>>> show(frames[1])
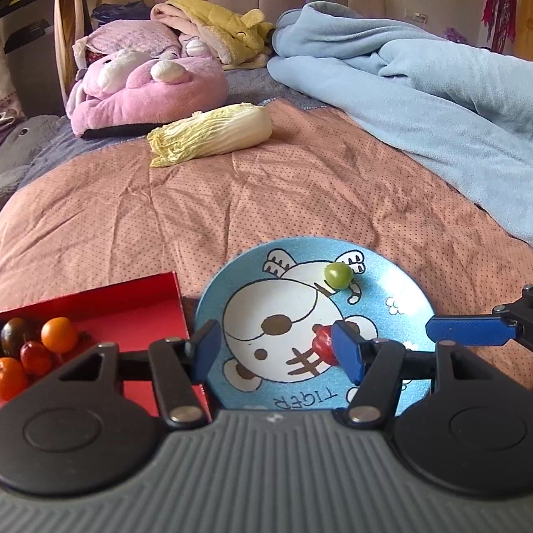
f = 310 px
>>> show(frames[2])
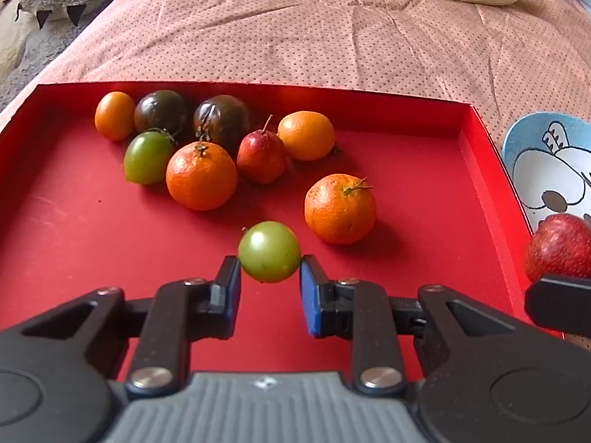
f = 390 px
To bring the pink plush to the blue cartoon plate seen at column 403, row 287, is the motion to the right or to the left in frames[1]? Right
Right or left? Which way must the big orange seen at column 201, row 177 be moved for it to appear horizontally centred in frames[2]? Right
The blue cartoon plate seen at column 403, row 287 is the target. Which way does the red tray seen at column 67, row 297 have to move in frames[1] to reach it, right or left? Right
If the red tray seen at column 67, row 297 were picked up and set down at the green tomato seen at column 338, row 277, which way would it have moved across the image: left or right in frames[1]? Right
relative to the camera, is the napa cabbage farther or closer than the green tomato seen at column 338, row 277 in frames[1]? Farther
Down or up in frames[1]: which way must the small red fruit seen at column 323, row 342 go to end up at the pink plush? Up
